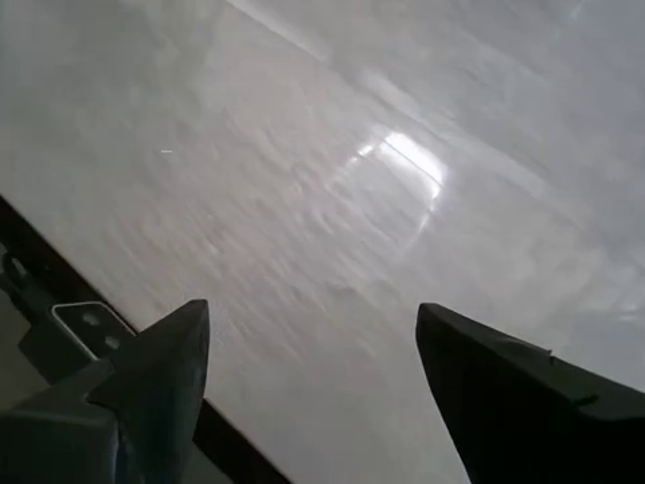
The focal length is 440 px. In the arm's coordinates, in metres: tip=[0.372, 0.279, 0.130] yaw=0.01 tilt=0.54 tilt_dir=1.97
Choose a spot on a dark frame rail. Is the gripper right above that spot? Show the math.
Dark frame rail: pixel (0, 222)
Spot straight below the gripper: (346, 310)
Gap right in the picture ≈ -0.219 m
Gap up in the picture ≈ 0.055 m
Picture right, in the arm's axes = (cos(yaw), sin(yaw)) = (cos(0.01), sin(0.01)) = (1.000, 0.010)
Picture up, in the arm's axes = (-sin(yaw), cos(yaw)) = (-0.010, 1.000)
Move = gap right × picture right + gap up × picture up = -0.219 × (1.000, 0.010) + 0.055 × (-0.010, 1.000) = (-0.220, 0.053) m
New position = tip + move = (0.372, 0.279) + (-0.220, 0.053) = (0.152, 0.332) m
Length of the move = √((-0.220)² + 0.053²) = 0.226 m
Lined up (within 0.02 m)? 0.226 ≥ 0.02, so no
